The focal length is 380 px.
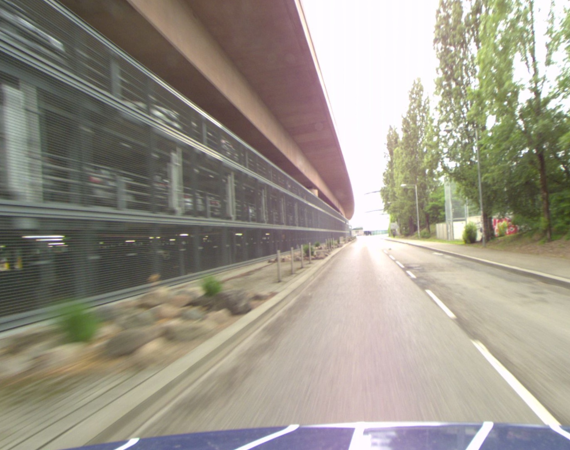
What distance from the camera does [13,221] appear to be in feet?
23.1

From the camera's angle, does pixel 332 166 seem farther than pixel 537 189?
Yes

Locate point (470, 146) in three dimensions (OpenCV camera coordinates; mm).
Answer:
(13686, -5787, 25657)

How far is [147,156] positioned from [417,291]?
912cm

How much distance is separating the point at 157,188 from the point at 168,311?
452 cm

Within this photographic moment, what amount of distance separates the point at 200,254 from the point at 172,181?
8.85 feet

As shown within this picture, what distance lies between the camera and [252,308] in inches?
314

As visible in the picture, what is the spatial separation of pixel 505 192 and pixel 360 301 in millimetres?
21778

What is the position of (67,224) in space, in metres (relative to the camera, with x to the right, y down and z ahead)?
(-3.90, 0.00, 8.09)

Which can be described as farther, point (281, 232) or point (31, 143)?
point (281, 232)

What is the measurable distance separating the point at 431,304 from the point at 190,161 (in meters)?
9.11

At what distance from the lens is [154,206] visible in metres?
11.0

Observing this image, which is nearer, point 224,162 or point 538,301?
point 538,301

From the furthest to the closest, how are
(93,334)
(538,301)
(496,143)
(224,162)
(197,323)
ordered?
(496,143)
(224,162)
(538,301)
(197,323)
(93,334)

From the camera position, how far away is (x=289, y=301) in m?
8.68

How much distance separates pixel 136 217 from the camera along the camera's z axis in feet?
34.1

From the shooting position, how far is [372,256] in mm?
23582

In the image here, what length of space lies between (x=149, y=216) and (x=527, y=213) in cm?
2431

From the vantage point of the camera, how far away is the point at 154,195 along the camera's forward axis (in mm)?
11077

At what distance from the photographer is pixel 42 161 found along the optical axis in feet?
26.1

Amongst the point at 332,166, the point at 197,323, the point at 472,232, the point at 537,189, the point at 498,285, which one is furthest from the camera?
the point at 332,166

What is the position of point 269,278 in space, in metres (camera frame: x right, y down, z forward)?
(-0.37, 1.85, 13.46)

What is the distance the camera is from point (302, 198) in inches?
1334
